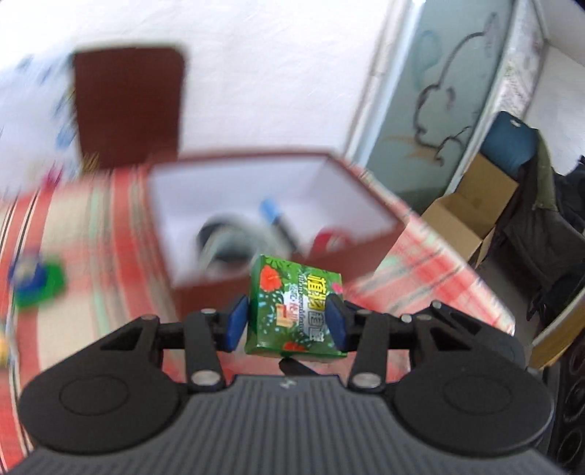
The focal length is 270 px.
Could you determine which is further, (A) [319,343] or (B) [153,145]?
(B) [153,145]

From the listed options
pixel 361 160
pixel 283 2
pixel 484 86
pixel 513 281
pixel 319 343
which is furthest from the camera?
pixel 513 281

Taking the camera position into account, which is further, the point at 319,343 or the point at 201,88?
the point at 201,88

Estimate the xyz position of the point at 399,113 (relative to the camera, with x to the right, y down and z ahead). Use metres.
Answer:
(0.360, -0.390, 0.748)

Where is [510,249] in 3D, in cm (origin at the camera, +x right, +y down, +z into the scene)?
(142.4, 8.4, 128.3)

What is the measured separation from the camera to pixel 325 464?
1.40 inches

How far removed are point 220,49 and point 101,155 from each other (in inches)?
11.60

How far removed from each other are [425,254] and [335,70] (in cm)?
47.5

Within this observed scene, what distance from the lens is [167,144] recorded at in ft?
1.527

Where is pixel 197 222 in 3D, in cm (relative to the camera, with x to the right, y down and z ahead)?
(-12.4, -1.9, 37.2)

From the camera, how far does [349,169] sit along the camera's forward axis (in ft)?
1.285

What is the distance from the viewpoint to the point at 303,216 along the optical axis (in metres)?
0.447

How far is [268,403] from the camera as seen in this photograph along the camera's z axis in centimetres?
5.2

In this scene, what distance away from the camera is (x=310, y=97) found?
0.595 meters

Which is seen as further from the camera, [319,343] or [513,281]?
[513,281]

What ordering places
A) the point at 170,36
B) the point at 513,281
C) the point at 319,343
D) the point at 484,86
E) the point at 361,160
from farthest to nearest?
the point at 513,281
the point at 484,86
the point at 361,160
the point at 170,36
the point at 319,343

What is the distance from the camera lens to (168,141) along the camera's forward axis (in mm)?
463

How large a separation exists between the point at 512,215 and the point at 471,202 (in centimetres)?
27.2

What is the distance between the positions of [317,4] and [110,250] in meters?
0.607

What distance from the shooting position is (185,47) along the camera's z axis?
0.377 meters

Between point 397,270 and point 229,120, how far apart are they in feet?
1.437

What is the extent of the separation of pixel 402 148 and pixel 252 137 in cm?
58.2

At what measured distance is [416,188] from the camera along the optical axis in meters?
1.149
